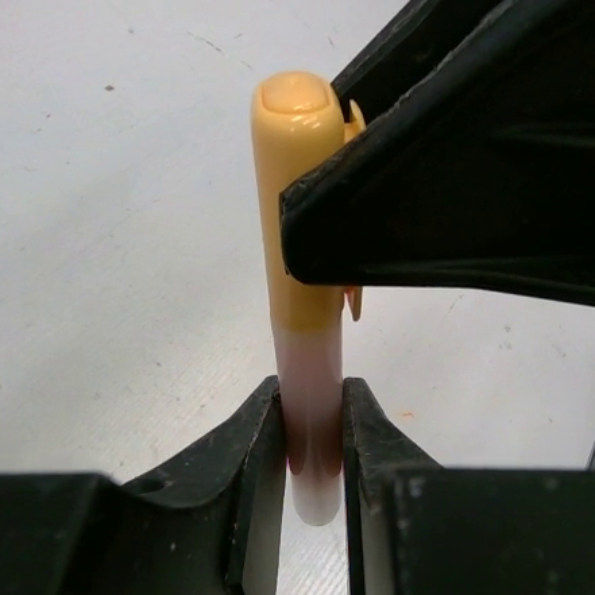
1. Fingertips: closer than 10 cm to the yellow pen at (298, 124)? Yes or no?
yes
